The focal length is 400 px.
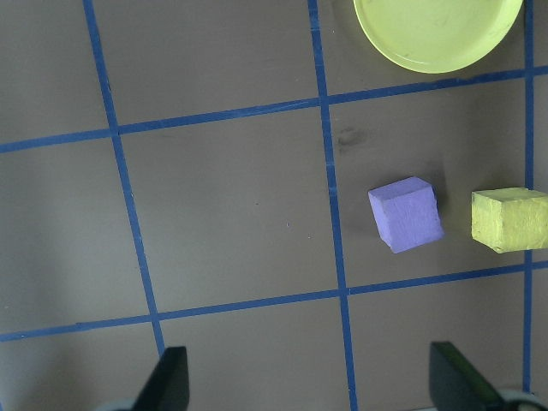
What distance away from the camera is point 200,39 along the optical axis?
437mm

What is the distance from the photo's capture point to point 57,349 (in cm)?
52.0

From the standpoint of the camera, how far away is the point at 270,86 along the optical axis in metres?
0.450

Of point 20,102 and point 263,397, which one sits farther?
point 263,397

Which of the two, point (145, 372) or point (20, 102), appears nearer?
point (20, 102)

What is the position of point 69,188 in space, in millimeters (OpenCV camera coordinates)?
(-248, -19, 472)

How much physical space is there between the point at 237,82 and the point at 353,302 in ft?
1.011

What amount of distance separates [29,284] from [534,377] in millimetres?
684

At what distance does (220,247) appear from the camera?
1.615 ft

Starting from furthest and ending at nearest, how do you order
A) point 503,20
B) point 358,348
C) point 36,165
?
point 358,348, point 36,165, point 503,20

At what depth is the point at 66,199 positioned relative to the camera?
0.475 meters

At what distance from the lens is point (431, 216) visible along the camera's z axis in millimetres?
425

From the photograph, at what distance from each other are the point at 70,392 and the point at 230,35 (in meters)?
0.507

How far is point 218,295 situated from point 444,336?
304mm

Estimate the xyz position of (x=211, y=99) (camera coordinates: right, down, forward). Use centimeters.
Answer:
(-7.5, -12.0, 45.2)

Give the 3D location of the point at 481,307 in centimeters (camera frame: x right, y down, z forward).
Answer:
(26.7, 13.5, 51.8)

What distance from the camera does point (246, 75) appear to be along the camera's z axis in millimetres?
447

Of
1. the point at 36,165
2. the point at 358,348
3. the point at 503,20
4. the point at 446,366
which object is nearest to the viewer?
the point at 446,366

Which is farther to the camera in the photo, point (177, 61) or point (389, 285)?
point (389, 285)

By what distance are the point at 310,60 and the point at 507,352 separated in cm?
46.3

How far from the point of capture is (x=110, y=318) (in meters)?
0.511

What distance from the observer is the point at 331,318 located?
517mm

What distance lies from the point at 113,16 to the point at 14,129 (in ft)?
0.568
